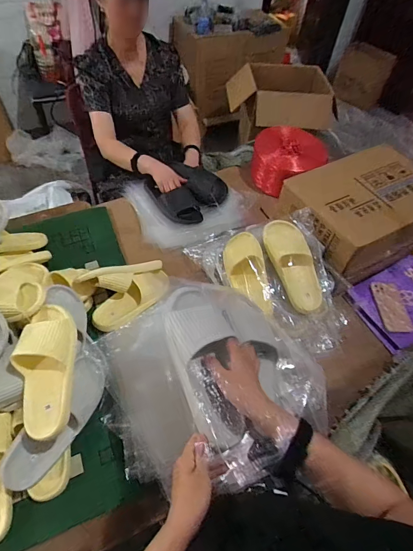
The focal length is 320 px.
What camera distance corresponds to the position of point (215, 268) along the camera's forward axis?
870 millimetres

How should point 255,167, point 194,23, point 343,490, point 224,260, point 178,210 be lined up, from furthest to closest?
point 194,23 > point 255,167 > point 178,210 > point 224,260 > point 343,490

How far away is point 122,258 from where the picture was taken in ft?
3.182

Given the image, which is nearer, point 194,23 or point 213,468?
point 213,468

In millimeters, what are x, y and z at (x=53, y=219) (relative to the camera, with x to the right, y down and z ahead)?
(-490, -178, 1028)

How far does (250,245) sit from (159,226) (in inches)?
13.20

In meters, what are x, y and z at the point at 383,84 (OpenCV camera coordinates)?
(1.156, -1.245, 2.152)

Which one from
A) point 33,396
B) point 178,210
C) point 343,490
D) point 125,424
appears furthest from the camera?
point 178,210

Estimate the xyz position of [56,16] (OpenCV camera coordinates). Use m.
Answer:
(-0.810, -1.393, 1.776)

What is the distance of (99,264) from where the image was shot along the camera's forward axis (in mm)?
944

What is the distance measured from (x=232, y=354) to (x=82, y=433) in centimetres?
42.5

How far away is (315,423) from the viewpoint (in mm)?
485

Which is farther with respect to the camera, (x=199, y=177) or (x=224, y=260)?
(x=199, y=177)

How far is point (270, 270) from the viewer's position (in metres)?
0.799

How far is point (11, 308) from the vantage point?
645 millimetres

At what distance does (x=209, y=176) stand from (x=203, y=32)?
4.022ft

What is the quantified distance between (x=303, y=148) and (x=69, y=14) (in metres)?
1.489

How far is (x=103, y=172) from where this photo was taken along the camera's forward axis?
1297 mm

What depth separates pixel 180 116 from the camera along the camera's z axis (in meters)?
1.252

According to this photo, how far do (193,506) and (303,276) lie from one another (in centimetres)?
54.0

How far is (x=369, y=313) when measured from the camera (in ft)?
2.889

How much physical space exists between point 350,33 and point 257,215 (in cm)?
208.5

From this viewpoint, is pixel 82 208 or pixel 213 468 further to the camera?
pixel 82 208
